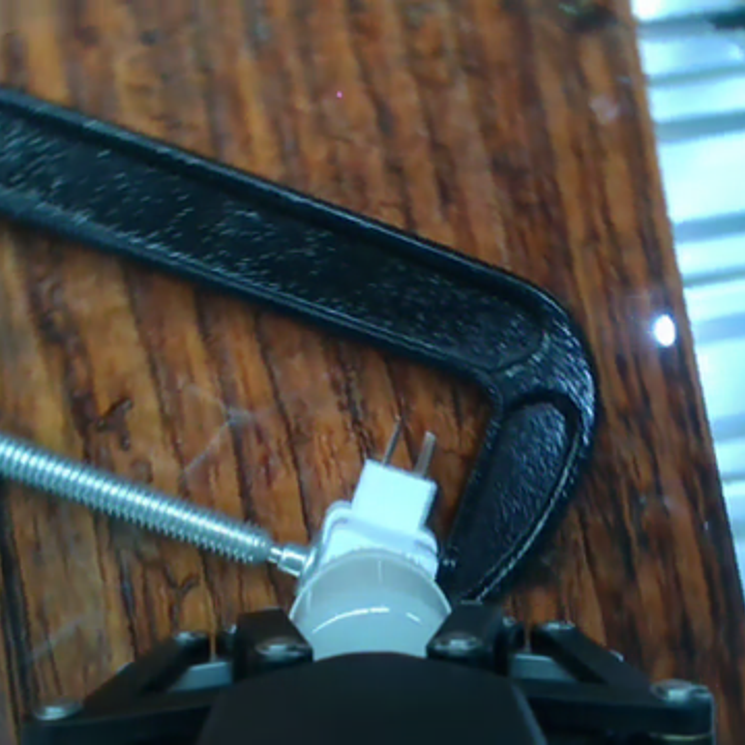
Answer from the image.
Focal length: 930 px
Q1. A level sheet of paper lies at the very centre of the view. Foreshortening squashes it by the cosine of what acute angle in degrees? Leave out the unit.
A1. 2

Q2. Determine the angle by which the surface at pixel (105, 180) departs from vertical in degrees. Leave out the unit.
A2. 88

